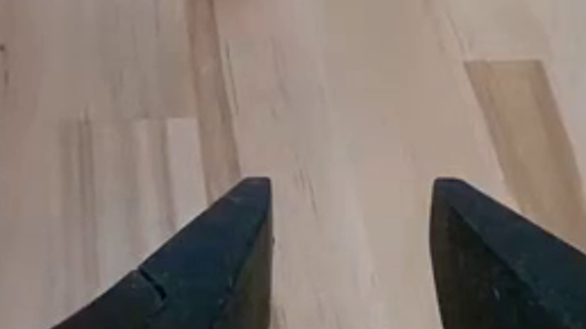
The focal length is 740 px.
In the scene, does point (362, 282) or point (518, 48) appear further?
point (518, 48)

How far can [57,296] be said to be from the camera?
0.613 ft

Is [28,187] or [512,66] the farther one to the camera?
[512,66]

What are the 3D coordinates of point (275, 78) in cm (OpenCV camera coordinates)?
(-0.5, -2.8, 23.5)

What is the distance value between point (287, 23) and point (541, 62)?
92 mm

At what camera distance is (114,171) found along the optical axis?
0.21 metres

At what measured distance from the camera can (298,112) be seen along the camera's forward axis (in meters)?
0.23

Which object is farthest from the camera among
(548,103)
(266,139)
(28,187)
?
(548,103)

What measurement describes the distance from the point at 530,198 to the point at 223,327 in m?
0.18

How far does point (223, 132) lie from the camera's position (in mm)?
220

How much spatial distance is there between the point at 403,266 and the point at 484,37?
0.323 feet

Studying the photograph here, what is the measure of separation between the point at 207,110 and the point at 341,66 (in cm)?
4.8

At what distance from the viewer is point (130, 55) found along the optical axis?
0.750ft

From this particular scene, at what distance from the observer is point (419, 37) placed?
25.5cm

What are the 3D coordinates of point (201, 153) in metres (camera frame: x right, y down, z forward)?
(-0.027, -0.004, 0.215)

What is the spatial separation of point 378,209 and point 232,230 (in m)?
0.13

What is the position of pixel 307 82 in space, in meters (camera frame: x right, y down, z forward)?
(0.005, -0.027, 0.236)

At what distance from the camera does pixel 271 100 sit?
230 millimetres

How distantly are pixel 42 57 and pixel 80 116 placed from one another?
2.5 centimetres

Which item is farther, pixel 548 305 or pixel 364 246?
pixel 364 246

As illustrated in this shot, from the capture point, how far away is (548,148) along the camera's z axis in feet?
0.79

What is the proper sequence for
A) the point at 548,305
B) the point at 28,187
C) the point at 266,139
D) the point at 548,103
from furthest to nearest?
1. the point at 548,103
2. the point at 266,139
3. the point at 28,187
4. the point at 548,305

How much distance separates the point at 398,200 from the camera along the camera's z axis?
219 millimetres
